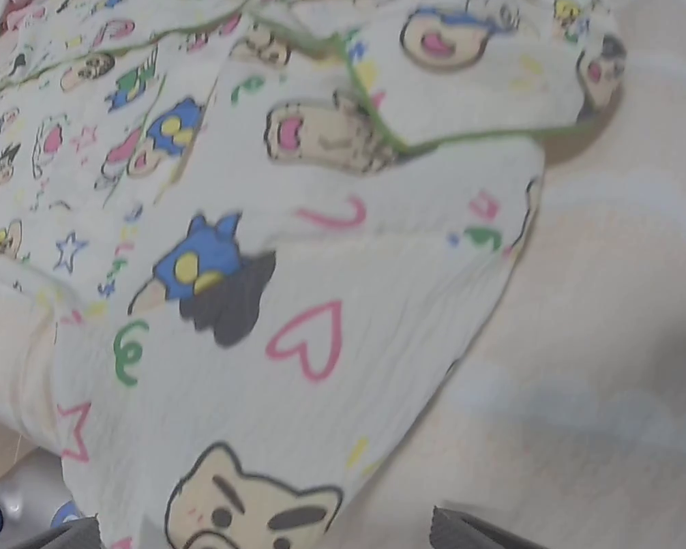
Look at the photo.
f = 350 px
I'm trying to figure out if point 233,513 or point 95,299 is closer to the camera. Which? Point 233,513.
Which of these is closer to the viewer: point 272,402 or point 93,254? Point 272,402.
How far apart are point 233,513 and point 93,254 in real space, point to point? Roughly is fine. 0.14 metres.
